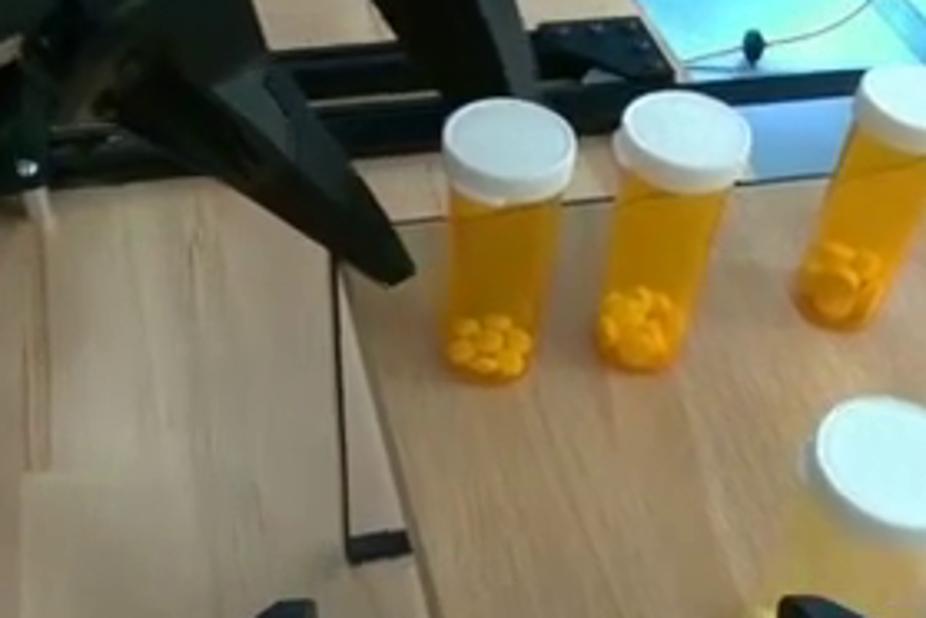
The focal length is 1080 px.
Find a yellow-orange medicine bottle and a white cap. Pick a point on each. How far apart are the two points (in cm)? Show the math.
Yellow-orange medicine bottle: at (917, 104), depth ≈ 23.1 cm
White cap: at (502, 137), depth ≈ 21.6 cm
Gap in the image plane ≈ 9.1 cm
Depth gap = 23.1 − 21.6 = 1.5 cm
Straight-line distance = √(gap in the image plane² + depth gap²) = √(9.1² + 1.5²) = 9.2 cm
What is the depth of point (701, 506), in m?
0.238
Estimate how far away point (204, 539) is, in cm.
39.6
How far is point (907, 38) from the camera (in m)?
2.324
